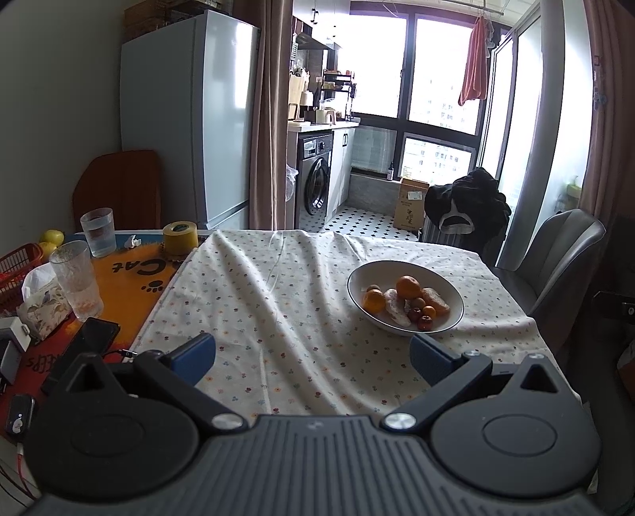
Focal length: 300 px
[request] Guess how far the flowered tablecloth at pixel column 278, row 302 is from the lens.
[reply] 50 cm
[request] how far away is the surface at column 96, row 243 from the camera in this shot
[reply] 56 cm
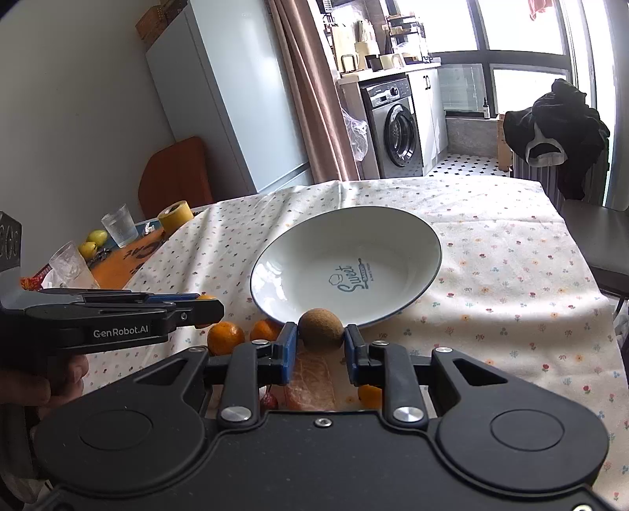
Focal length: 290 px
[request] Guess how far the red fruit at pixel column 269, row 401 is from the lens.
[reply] 21 cm
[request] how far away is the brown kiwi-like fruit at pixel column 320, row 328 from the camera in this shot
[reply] 14 cm
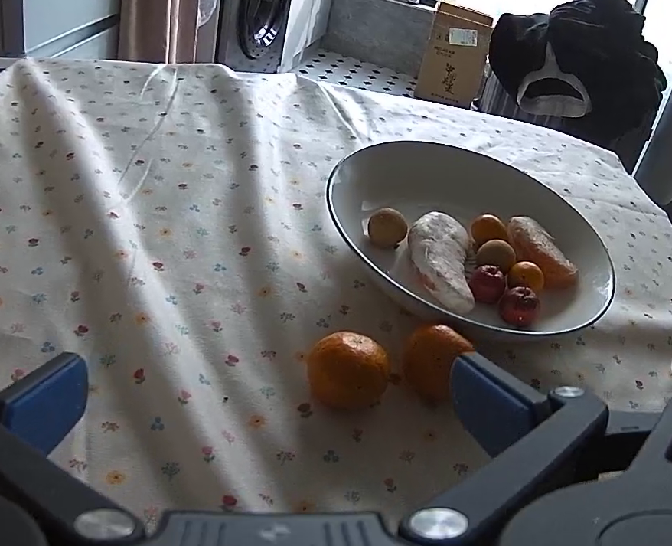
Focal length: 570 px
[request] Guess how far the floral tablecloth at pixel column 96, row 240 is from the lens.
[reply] 32 cm
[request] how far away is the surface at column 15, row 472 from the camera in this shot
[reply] 7 cm
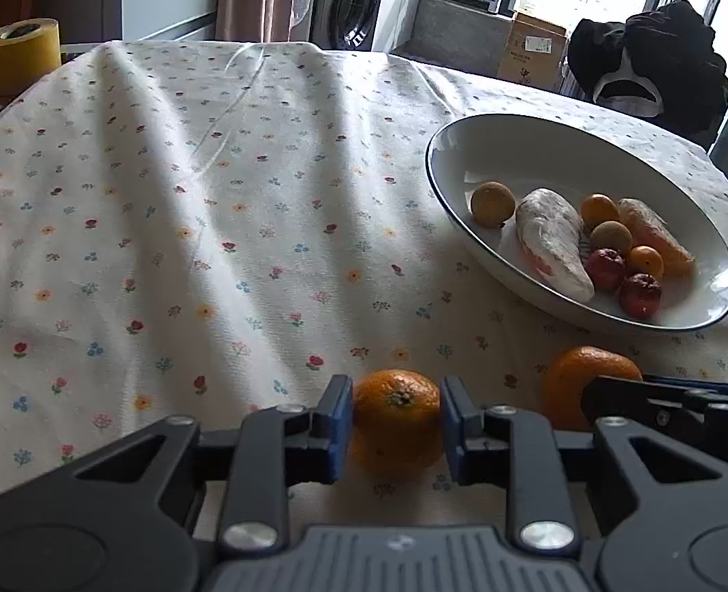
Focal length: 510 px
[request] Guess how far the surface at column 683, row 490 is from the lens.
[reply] 6 cm
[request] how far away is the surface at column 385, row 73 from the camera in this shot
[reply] 46 cm
